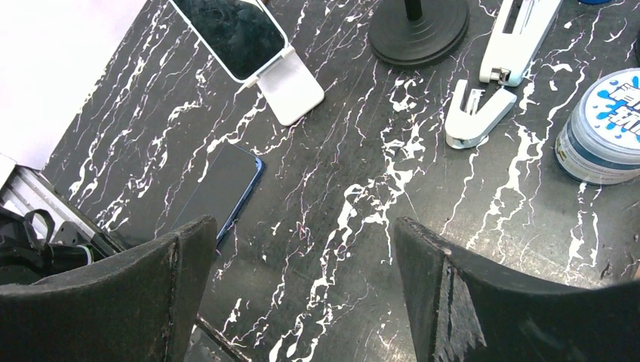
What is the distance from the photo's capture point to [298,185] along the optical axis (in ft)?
1.244

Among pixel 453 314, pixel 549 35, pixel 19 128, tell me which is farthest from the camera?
pixel 19 128

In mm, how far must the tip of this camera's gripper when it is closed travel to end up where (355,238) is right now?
194

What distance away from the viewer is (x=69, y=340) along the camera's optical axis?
6.2 centimetres

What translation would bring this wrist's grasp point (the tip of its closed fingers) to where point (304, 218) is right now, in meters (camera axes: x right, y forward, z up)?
(-0.010, 0.214, -0.020)

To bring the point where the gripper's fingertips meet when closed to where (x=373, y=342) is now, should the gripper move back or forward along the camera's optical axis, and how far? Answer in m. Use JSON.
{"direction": "forward", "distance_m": 0.150}

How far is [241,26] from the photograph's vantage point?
13.59 inches

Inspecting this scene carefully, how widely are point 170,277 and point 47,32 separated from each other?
28.01 inches

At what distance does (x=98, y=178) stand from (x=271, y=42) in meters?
0.380

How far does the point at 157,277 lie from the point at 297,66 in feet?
1.224

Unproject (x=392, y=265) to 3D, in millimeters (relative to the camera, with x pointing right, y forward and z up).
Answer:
(69, 314, -77)

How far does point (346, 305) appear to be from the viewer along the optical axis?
1.044 ft

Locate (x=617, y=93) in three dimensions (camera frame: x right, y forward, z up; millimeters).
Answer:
(205, 223, 62)

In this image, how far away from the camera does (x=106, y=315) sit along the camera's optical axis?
72 millimetres

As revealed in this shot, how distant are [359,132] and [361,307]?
185 mm

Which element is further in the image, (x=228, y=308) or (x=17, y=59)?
(x=17, y=59)

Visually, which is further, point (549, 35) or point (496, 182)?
point (549, 35)

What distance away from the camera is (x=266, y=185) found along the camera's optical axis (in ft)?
1.299

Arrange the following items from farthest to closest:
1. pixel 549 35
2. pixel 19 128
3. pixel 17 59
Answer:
1. pixel 19 128
2. pixel 17 59
3. pixel 549 35

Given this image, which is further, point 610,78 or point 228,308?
point 228,308

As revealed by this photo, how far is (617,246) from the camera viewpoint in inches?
9.97

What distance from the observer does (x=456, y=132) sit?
0.990 feet

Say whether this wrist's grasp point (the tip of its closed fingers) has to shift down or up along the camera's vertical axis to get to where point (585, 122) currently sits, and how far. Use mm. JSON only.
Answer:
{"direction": "up", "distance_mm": 61}

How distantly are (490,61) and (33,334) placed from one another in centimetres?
35.8

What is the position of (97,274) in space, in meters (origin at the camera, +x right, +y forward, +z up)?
(-0.054, 0.078, -0.022)

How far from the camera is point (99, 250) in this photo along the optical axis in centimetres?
46.7

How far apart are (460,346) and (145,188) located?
492mm
